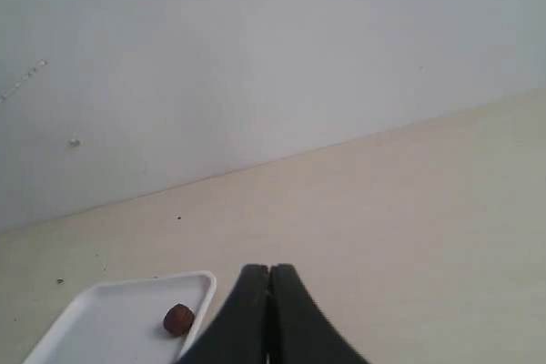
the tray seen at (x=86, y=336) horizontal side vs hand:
left
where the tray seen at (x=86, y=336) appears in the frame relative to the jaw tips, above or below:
below
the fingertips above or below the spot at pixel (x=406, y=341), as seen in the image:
above
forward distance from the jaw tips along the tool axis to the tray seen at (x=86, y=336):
283 millimetres
